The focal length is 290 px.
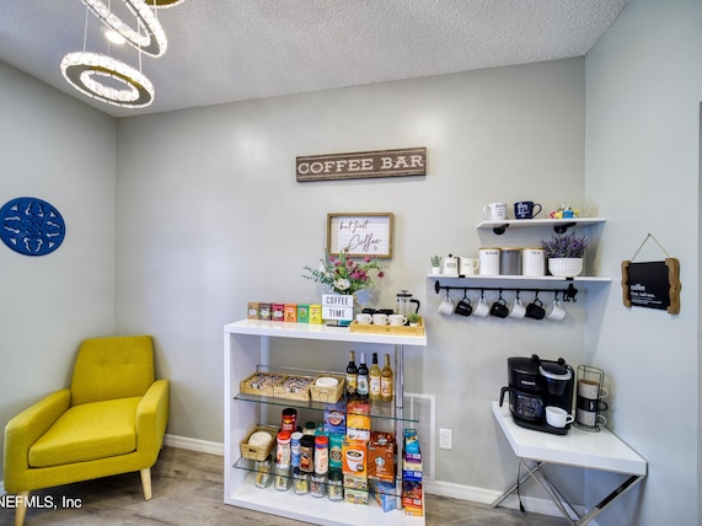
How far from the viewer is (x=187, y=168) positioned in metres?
2.25

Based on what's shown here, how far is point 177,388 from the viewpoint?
2246 millimetres

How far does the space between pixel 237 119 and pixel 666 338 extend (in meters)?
2.72

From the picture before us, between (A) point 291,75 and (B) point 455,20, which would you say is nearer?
(B) point 455,20

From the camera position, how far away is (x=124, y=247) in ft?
7.77

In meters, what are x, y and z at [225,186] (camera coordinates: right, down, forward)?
(-0.98, -0.60, 2.18)

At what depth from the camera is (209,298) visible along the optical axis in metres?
2.20

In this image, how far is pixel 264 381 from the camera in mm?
1845

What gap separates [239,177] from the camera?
2.16m

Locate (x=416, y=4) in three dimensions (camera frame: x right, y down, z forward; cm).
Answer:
(31, -124, 139)

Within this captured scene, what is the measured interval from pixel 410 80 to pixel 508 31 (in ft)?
1.89

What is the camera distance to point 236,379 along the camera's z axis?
1.79 m

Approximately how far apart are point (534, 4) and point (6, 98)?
3086 millimetres

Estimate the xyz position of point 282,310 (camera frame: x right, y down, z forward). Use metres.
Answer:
(-0.47, 0.32, 1.90)

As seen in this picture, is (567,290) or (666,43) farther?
(567,290)

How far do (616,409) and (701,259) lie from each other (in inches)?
33.5

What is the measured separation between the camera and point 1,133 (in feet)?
5.59

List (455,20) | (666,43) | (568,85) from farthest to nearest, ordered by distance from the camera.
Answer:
(568,85) → (455,20) → (666,43)

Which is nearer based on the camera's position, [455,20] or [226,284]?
[455,20]

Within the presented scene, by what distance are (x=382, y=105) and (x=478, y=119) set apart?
0.63 m

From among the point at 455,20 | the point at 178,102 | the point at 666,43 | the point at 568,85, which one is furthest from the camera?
the point at 178,102

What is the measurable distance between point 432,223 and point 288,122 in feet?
4.19

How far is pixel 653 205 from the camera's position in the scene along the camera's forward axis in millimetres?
1278
